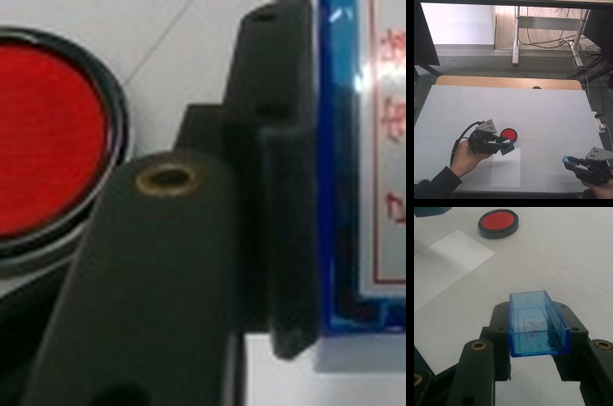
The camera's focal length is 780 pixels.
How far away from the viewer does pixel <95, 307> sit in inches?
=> 2.6 inches
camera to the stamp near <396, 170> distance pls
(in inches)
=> 3.8 inches
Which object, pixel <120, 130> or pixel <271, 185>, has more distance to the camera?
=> pixel <120, 130>
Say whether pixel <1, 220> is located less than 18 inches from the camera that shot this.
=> yes
